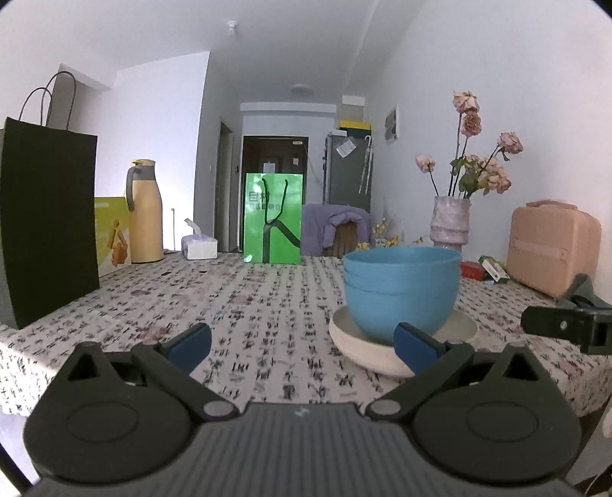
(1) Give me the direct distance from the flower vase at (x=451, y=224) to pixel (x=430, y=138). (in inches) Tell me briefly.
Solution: Going straight from the flower vase at (x=451, y=224) to pixel (x=430, y=138) covers 48.1 inches.
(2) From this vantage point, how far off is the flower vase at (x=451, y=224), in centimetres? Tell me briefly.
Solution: From where the picture was taken, the flower vase at (x=451, y=224) is about 85.7 centimetres away.
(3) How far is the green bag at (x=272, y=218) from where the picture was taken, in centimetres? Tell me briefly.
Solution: The green bag at (x=272, y=218) sits 89.5 centimetres from the camera.
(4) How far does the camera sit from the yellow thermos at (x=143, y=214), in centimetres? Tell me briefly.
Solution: The camera is separated from the yellow thermos at (x=143, y=214) by 78.1 centimetres.
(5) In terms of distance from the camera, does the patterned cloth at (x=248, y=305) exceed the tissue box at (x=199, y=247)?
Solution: No.
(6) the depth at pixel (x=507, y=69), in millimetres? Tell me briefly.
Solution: Looking through the camera, pixel (x=507, y=69) is about 803 millimetres away.
